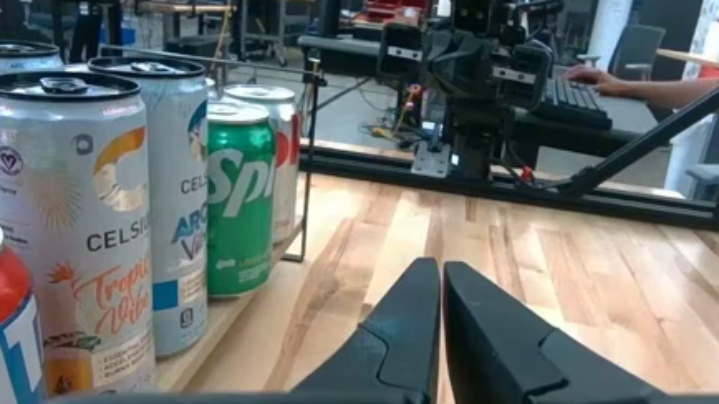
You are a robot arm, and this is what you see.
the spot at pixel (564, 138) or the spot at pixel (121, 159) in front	spot at pixel (121, 159)
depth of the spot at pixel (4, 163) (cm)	19.9
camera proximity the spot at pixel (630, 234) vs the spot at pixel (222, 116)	spot at pixel (222, 116)
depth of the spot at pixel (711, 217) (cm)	70.9
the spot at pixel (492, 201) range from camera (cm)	69.5
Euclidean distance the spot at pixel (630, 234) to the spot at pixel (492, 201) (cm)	17.2
